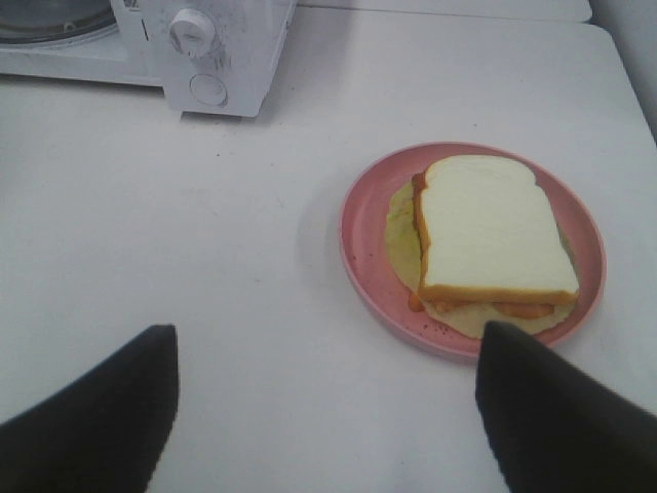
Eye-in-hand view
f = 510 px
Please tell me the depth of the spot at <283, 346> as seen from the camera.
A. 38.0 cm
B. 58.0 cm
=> A
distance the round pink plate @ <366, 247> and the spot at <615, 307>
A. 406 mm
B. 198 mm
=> B
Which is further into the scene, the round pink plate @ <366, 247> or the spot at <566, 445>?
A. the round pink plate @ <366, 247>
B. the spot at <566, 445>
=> A
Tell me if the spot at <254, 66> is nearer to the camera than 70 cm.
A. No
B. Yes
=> B
